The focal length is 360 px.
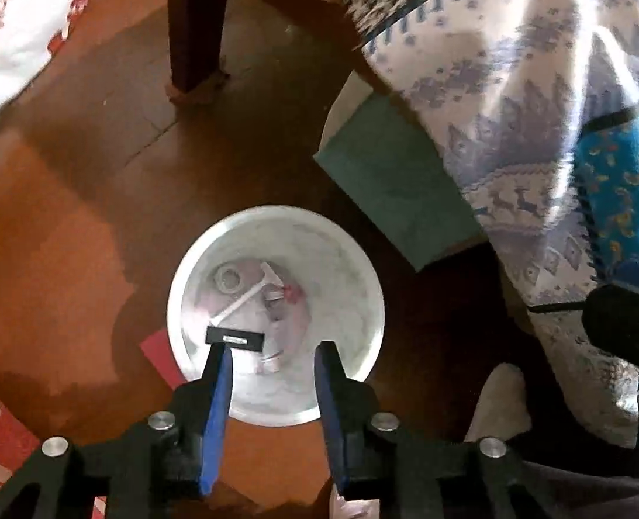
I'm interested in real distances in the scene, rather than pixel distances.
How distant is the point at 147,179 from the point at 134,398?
11.62 inches

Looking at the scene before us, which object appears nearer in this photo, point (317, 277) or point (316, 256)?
point (316, 256)

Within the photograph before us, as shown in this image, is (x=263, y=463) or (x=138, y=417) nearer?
(x=138, y=417)

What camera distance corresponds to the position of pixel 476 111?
6.09 inches

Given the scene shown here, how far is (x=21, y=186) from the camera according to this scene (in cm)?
37.3

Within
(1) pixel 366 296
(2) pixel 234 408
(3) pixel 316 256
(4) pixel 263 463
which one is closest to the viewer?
(2) pixel 234 408

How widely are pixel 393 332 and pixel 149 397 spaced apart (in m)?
0.355

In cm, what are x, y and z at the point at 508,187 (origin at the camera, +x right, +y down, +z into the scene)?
(11.1, -4.1, 18.5)

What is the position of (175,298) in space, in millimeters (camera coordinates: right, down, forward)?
(-109, 30, 258)

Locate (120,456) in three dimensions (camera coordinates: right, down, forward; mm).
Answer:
(-42, 43, 60)

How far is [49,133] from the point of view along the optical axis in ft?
1.300

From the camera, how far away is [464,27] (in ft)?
0.402

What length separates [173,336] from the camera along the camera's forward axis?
9.95 inches

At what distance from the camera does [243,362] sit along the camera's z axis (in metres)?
0.426

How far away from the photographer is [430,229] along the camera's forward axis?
1.587 ft

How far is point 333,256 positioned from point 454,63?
0.714ft

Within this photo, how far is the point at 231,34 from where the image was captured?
0.514 metres

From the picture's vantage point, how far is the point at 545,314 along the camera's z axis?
0.228m

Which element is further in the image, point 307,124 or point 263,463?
point 307,124

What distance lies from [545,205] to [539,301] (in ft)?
0.276

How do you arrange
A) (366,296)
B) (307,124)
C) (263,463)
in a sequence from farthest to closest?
(307,124)
(263,463)
(366,296)

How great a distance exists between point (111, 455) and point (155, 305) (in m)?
0.396

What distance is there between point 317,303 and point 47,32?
59.3 cm
